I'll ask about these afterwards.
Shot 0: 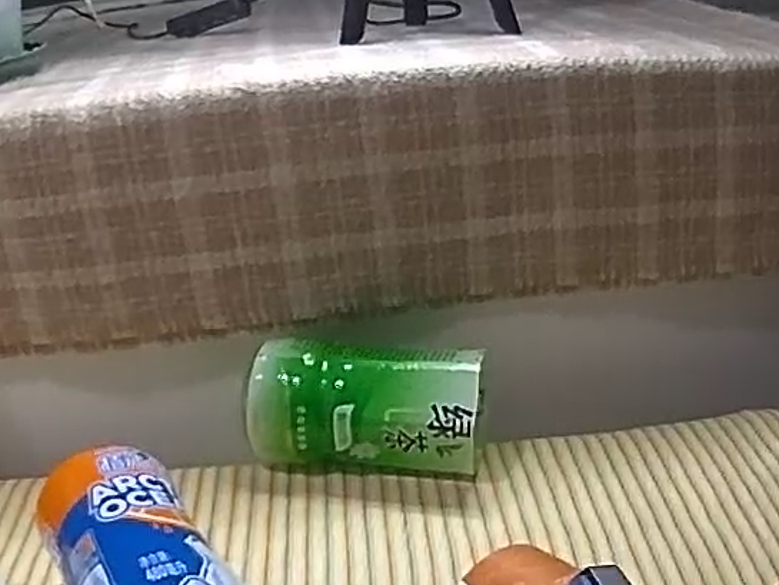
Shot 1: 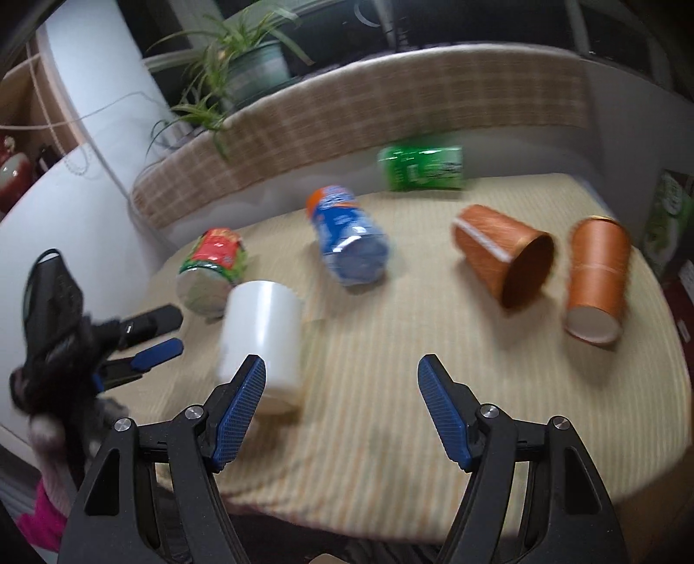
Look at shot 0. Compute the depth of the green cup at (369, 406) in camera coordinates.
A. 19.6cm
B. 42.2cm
B
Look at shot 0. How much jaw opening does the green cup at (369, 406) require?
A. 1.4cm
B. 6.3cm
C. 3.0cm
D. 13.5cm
B
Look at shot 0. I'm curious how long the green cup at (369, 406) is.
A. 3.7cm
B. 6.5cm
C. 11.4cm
C
